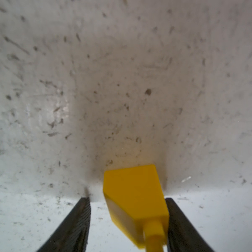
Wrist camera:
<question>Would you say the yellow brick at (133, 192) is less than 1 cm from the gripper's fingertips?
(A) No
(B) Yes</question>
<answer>A</answer>
